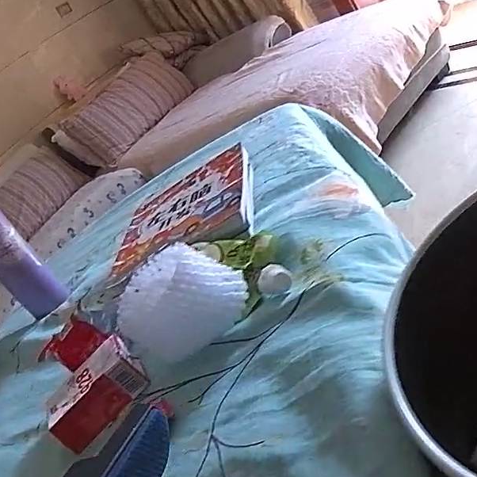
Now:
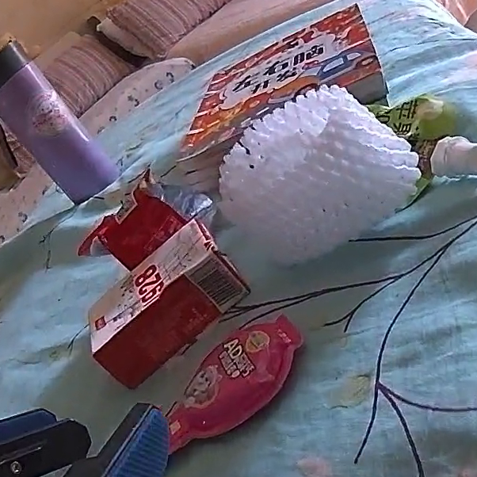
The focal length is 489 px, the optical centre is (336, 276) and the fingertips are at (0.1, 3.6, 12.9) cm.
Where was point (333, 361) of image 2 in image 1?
[190, 424]
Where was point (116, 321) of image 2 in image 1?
[64, 407]
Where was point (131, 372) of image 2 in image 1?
[77, 442]
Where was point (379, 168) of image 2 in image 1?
[213, 297]
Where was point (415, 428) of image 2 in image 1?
[224, 459]
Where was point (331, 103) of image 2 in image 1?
[178, 257]
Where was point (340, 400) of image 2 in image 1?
[191, 447]
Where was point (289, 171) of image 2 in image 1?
[156, 304]
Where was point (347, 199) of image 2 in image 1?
[195, 320]
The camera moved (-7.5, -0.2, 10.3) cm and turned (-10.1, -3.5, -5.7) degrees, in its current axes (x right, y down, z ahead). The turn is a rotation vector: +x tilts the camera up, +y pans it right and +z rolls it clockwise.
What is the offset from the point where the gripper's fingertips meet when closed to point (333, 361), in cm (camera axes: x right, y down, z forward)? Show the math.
Same point in image 1: (190, 424)
Lens distortion: too large to triangulate
Depth by eye ≈ 18.7 cm
Right of the camera = (x − centre x) × depth / focal length = (333 − 336) × 18.7 / 489 = -0.1 cm
Down from the camera = (y − centre y) × depth / focal length = (361 − 276) × 18.7 / 489 = 3.3 cm
From the fingertips = (right, down, depth) − fingertips = (-0.1, 3.3, 18.7) − (0.1, 3.6, 12.9) = (-0.2, -0.3, 5.8) cm
Would the fingertips close on that exact spot? no
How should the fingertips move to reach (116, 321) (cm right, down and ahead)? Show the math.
Same point in image 1: (64, 407)
Lens distortion: too large to triangulate
Depth by eye ≈ 23.1 cm
Right of the camera ≈ -11.2 cm
Down from the camera ≈ 2.3 cm
From the fingertips = (right, down, depth) − fingertips = (-11.2, 2.3, 23.1) − (0.1, 3.6, 12.9) = (-11.3, -1.3, 10.2) cm
Would the fingertips close on that exact spot? no
